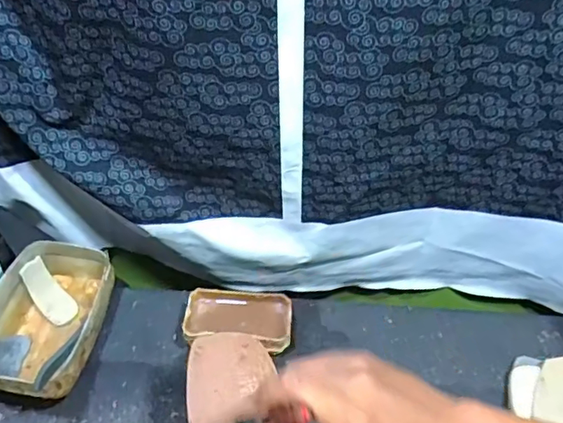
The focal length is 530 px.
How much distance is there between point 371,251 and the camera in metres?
0.904

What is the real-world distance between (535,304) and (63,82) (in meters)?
0.892

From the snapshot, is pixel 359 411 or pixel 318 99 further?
pixel 318 99

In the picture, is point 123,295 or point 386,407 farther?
point 123,295

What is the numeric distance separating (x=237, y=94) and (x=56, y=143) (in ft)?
0.915

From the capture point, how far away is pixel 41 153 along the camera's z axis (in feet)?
2.382

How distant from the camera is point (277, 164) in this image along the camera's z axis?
0.733 meters

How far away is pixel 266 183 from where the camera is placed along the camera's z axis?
770mm

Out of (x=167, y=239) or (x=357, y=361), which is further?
(x=167, y=239)

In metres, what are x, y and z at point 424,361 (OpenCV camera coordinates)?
(0.173, 0.180, 0.642)

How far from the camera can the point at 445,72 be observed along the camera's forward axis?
25.11 inches

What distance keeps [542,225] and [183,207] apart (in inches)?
21.95

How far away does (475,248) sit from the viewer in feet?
2.951

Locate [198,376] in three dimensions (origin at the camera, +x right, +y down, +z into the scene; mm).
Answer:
(-73, 145, 464)

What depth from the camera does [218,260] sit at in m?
0.897

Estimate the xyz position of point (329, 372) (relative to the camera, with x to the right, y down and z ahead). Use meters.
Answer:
(0.031, 0.103, 0.337)

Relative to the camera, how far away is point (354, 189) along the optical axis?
77.1 centimetres

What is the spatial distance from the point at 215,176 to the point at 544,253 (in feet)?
1.810

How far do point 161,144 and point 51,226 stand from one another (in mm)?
312

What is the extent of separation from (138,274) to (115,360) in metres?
0.456

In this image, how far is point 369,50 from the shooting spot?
1.954ft

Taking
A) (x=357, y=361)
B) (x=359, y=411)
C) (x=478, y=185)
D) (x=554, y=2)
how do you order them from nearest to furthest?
(x=359, y=411)
(x=357, y=361)
(x=554, y=2)
(x=478, y=185)

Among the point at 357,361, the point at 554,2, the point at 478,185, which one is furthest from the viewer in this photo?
the point at 478,185
